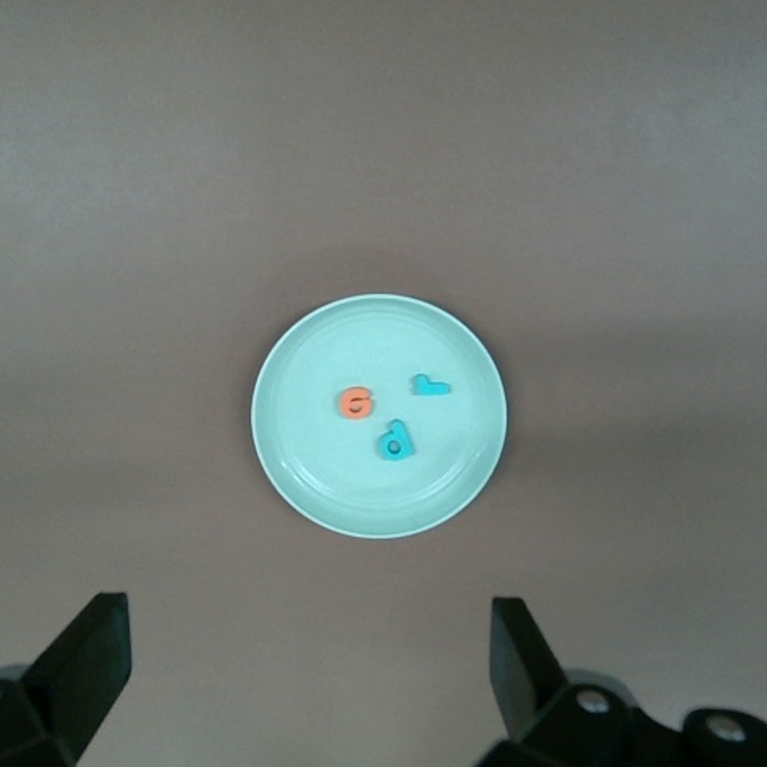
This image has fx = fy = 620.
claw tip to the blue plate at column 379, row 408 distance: 338 mm
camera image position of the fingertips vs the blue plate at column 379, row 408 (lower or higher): lower
